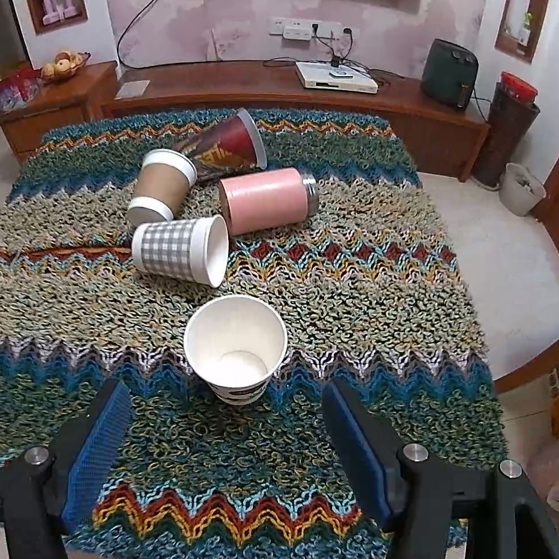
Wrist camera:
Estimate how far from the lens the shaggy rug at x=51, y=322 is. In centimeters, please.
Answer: 35.6
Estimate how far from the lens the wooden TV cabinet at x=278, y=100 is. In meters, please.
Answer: 1.229
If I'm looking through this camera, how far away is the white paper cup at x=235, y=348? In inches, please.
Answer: 11.2
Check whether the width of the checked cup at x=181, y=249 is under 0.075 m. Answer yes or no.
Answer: Yes.
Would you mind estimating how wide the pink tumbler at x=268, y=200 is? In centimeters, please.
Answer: 6.4
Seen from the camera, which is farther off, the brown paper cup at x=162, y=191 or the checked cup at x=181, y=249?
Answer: brown paper cup
